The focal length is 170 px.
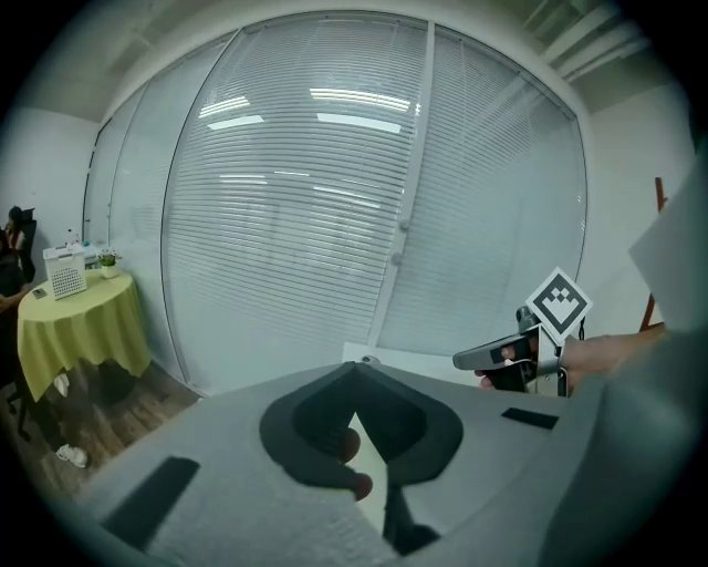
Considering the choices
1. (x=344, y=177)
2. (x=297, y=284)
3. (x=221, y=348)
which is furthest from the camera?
(x=221, y=348)

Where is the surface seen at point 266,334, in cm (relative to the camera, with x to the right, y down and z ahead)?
(-36.4, 21.8, 61.9)

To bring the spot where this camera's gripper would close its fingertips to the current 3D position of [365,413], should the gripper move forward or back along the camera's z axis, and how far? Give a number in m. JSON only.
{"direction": "back", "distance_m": 0.019}

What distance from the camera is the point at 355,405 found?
9.9cm

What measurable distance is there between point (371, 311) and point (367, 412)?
1.614 feet

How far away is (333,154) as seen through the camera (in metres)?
0.468

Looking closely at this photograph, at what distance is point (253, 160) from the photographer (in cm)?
47.1

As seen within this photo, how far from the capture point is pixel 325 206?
50.8 cm

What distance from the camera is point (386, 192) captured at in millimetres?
491

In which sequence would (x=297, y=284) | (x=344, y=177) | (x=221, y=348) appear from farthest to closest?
(x=221, y=348), (x=297, y=284), (x=344, y=177)

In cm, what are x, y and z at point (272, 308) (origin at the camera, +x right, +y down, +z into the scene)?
(-31.3, 10.1, 59.3)

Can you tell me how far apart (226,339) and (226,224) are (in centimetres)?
51.0

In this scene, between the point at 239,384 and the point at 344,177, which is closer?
the point at 344,177

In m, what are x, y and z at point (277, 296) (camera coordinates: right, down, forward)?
(-0.287, 0.053, 0.581)

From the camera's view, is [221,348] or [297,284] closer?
[297,284]

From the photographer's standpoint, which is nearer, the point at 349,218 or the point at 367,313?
the point at 349,218

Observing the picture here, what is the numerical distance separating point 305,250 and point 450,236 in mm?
502

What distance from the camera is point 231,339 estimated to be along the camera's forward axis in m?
0.634

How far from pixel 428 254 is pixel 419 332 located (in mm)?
298

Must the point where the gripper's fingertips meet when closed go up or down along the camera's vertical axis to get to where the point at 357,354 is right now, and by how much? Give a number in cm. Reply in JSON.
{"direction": "down", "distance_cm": 19.2}

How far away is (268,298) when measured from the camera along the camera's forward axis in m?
0.585

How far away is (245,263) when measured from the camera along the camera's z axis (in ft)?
1.831

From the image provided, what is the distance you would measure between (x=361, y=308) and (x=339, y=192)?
0.397 m

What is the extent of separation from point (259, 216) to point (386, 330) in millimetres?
620

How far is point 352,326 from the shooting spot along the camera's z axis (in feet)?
1.948

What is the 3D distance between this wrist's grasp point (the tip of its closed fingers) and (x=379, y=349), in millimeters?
521

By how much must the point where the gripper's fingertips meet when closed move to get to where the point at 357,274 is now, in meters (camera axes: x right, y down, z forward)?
(0.002, -0.079, 0.442)
